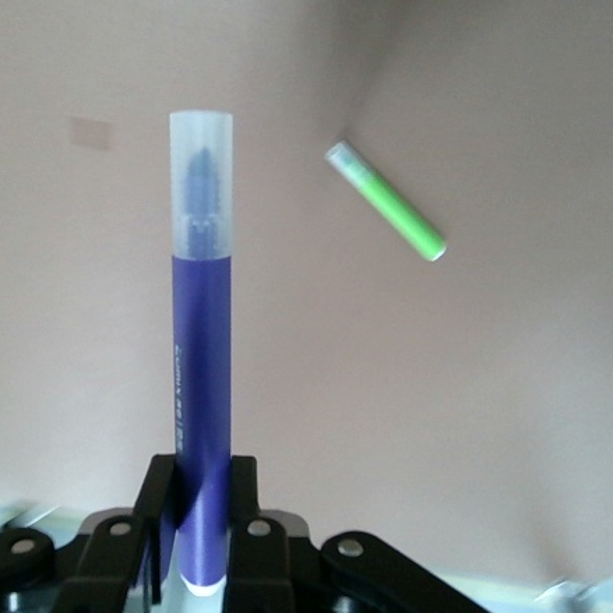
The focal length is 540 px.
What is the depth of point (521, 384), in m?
0.557
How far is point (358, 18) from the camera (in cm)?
32.6
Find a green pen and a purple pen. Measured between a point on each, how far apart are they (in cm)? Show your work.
Green pen: at (388, 201), depth ≈ 40.2 cm
Purple pen: at (198, 131), depth ≈ 12.4 cm
Difference across the image ≈ 12.5 cm
Depth difference = 40.2 − 12.4 = 27.8 cm
Distance = √(difference across the image² + depth difference²) = √(12.5² + 27.8²) = 30.5 cm
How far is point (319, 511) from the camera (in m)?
0.802
